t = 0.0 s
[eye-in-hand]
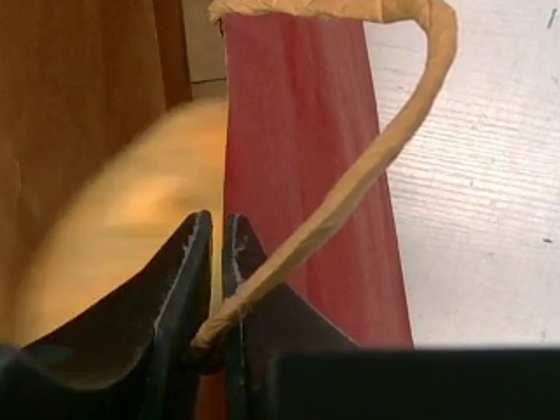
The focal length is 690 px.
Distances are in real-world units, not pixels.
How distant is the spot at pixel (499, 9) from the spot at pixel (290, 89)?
about 10.0 inches
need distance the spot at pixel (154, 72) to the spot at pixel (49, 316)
about 6.7 inches
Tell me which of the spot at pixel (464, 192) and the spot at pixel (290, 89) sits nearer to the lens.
the spot at pixel (290, 89)
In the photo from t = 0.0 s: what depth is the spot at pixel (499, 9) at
about 15.6 inches
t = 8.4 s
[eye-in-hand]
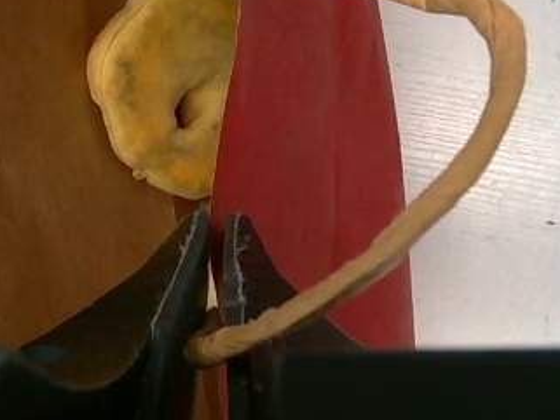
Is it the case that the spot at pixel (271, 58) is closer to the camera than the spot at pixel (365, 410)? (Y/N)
N
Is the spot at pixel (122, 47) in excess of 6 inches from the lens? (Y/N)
Y
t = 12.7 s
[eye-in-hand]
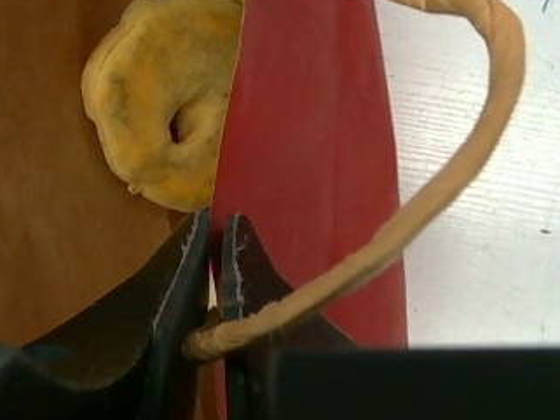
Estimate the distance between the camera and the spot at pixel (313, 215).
about 7.4 inches
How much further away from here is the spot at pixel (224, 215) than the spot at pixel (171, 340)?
about 2.3 inches
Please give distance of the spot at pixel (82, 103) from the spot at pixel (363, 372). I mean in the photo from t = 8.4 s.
about 11.1 inches
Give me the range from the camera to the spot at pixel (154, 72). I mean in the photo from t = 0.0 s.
about 14.8 inches
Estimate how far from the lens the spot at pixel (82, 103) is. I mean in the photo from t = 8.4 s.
about 11.7 inches
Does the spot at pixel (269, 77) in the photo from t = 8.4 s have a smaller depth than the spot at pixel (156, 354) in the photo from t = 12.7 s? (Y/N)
N
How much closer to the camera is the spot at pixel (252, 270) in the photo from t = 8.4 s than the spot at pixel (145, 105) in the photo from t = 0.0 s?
10.0 inches
